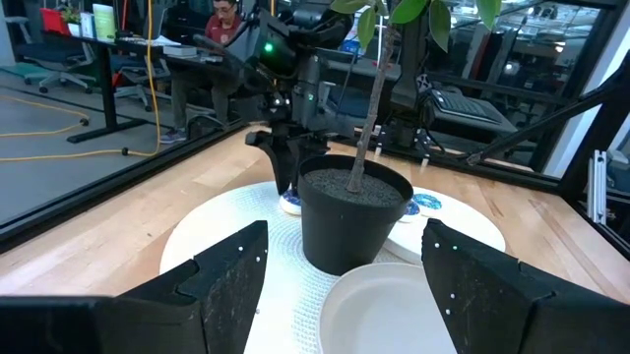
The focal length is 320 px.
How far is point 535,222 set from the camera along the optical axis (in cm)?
54.7

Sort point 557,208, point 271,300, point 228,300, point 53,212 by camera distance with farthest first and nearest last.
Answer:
point 557,208 → point 53,212 → point 271,300 → point 228,300

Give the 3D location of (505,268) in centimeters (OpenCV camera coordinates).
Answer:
(4.3, 2.0, 7.3)

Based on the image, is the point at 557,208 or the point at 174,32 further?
the point at 174,32

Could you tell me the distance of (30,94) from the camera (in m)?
3.153

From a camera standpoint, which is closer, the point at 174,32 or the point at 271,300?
the point at 271,300

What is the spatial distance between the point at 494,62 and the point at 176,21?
3.068 m

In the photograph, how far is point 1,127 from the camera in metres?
2.398

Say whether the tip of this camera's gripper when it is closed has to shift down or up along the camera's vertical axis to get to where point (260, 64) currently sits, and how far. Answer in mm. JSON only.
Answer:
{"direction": "up", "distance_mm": 160}

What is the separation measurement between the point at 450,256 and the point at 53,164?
261.9 cm

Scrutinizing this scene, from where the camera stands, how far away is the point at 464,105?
101.7 centimetres

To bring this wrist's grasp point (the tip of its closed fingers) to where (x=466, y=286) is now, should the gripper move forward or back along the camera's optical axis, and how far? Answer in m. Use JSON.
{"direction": "back", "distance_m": 0.027}

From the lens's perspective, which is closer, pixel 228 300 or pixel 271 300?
pixel 228 300

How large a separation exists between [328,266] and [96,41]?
2.516 metres

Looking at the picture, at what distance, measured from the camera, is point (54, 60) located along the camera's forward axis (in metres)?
3.210

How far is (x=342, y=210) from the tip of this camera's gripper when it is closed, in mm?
182

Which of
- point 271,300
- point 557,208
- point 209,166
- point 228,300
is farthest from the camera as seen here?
point 557,208

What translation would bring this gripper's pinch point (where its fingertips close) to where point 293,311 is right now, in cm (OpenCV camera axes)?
(-3.2, 10.0, 17.9)

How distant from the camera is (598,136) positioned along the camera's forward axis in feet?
2.067

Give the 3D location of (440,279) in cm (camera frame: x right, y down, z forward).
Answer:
(3.7, 3.0, 9.5)

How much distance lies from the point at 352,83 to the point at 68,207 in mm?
898

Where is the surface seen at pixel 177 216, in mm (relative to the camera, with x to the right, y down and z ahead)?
(-173, 45, 392)

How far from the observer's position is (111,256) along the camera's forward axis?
1.029 ft

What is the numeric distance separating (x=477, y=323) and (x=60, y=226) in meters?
0.412

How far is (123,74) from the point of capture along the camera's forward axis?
126.38 inches

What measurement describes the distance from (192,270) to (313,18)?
0.400 meters

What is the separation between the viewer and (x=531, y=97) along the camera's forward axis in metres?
3.211
